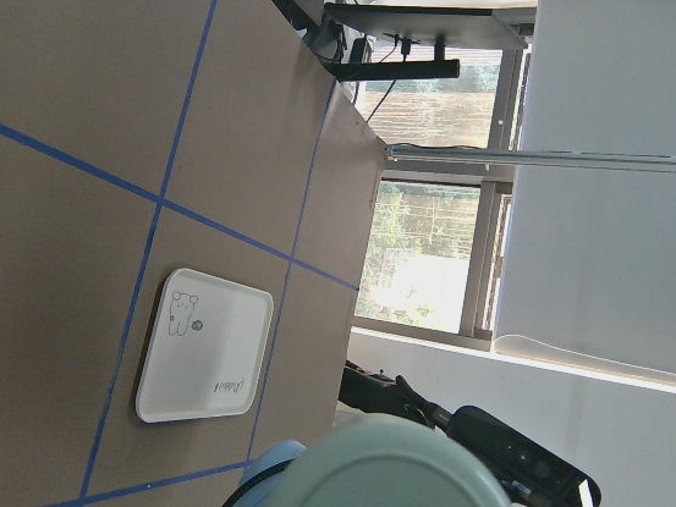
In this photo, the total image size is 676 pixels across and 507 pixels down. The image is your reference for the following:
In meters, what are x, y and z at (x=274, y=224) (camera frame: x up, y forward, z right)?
(0.055, 1.067, -0.119)

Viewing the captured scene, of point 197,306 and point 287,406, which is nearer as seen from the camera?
point 197,306

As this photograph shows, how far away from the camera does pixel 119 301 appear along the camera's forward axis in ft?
2.421

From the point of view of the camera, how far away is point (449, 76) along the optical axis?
1.254 m

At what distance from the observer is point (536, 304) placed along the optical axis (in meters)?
2.155

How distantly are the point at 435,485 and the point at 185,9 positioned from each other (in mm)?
722

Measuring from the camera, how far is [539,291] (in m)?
2.156

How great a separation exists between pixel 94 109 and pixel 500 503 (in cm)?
60.7

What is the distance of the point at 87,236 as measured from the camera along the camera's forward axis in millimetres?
677

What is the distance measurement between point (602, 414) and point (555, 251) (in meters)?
0.605

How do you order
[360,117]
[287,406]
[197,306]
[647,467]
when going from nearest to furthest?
[197,306]
[287,406]
[360,117]
[647,467]

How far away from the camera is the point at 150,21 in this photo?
0.723m

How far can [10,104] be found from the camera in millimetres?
569

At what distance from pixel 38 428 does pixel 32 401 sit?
3.6cm

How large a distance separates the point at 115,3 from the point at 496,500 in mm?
667

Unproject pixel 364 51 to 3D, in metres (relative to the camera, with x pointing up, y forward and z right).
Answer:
(0.530, 1.479, 0.071)

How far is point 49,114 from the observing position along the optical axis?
24.01 inches

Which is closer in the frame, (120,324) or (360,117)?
(120,324)

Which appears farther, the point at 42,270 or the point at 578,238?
the point at 578,238

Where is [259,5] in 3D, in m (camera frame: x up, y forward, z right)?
(0.411, 0.932, -0.129)

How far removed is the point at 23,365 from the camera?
62.4 cm

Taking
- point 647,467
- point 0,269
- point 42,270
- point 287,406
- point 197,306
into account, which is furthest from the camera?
point 647,467

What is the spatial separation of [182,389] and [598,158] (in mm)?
1115
